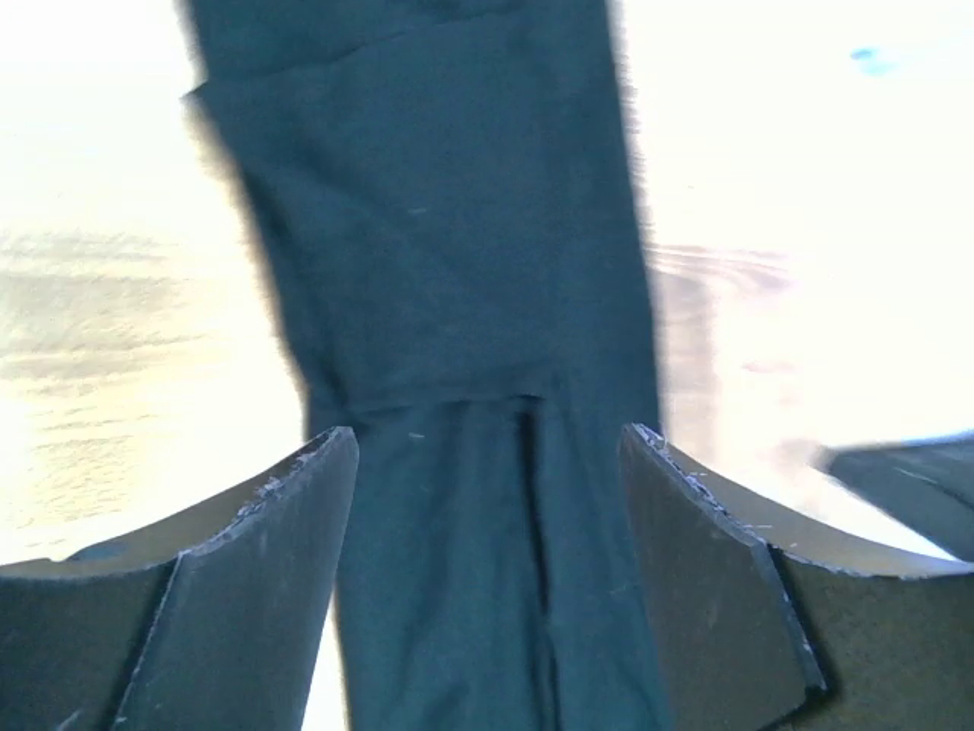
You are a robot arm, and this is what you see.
Input: What left-right shift would put the TCP in line with the black cloth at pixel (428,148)?
(A) right 2.8 centimeters
(B) left 2.8 centimeters
Output: (B) left 2.8 centimeters
Input: How far forward must the end effector still travel before its fingertips draw even with the black cloth?
(A) 39.6 centimeters
(B) 19.8 centimeters
Output: (B) 19.8 centimeters
